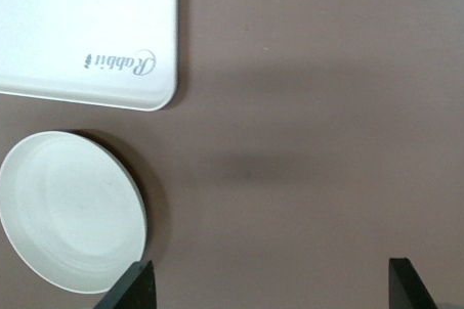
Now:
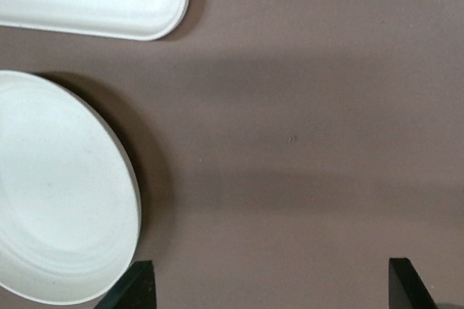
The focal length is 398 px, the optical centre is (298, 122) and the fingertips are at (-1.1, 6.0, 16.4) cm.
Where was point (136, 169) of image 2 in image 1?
[144, 196]
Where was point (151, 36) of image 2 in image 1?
[152, 108]
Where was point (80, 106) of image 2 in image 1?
[103, 153]
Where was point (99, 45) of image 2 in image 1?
[118, 113]
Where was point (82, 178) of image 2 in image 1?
[105, 202]
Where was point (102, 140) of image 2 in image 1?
[119, 176]
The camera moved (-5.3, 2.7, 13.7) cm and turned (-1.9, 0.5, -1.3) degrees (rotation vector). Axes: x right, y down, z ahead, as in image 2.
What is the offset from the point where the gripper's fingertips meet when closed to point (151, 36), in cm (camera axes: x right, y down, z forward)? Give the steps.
Match in image 1: (152, 108)
Lens distortion: small
Without the rotation = (152, 108) rotated by (1.9, -0.5, 1.3) degrees = (148, 91)
Disparity in y = 91 − 36 = 55 px
Pixels from centre = 91 − 122 = -31 px
Depth = (focal length × move down − pixels from centre × move ahead) ÷ disparity = (398 × 2.7 − (-31) × 13.7) ÷ 55 = (1074.6 − (-424.7)) ÷ 55 = 1499.3 ÷ 55 = 27.3 cm
Right of the camera ≈ -10.2 cm
Down from the camera ≈ -6.0 cm
Offset = (right, down, depth) − fingertips = (-10.2, -6.0, 27.3) − (-1.1, 6.0, 16.4) = (-9.1, -12.0, 10.9) cm
Is that point where the fingertips would close? no
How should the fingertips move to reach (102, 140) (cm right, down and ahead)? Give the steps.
Match in image 1: (119, 176)
Lens distortion: small
Without the rotation = (119, 176) rotated by (1.9, -0.5, 1.3) degrees = (114, 159)
Disparity in y = 159 − 140 = 19 px
Pixels from centre = 159 − 122 = 37 px
Depth = (focal length × move down − pixels from centre × move ahead) ÷ disparity = (398 × 2.7 − 37 × 13.7) ÷ 19 = (1074.6 − 506.9) ÷ 19 = 567.7 ÷ 19 = 29.9 cm
Right of the camera = (x − centre x) × depth ÷ focal length = (102 − 298) × 29.9 ÷ 398 = -14.7 cm
Down from the camera = (y − centre y) × depth ÷ focal length = (140 − 122) × 29.9 ÷ 398 = 1.4 cm
Offset = (right, down, depth) − fingertips = (-14.7, 1.4, 29.9) − (-1.1, 6.0, 16.4) = (-13.6, -4.6, 13.5) cm
Is that point where the fingertips would close? no
